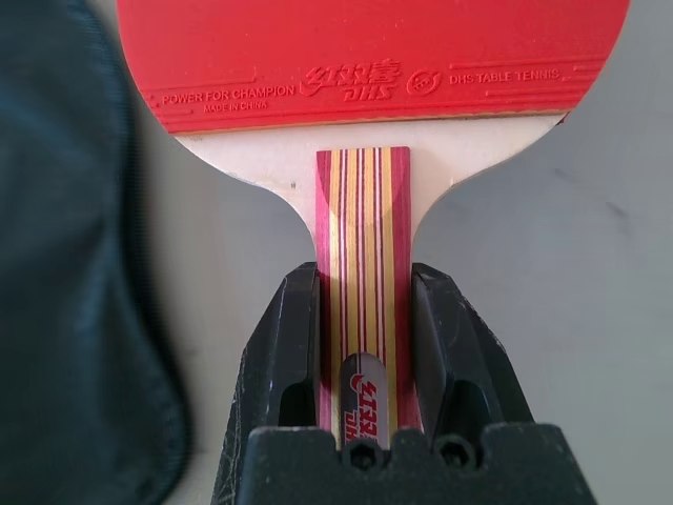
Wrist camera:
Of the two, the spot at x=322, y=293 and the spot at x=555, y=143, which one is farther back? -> the spot at x=555, y=143
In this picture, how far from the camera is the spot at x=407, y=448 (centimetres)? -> 6.1 cm
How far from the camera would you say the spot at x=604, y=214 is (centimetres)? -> 14.5 cm
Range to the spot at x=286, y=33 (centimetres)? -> 10.0 cm
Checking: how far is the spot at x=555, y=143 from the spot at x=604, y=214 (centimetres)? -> 3.1 cm
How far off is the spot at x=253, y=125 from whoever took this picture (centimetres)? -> 10.8 cm
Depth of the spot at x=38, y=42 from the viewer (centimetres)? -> 19.9 cm
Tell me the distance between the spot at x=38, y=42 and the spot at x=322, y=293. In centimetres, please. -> 20.1 cm
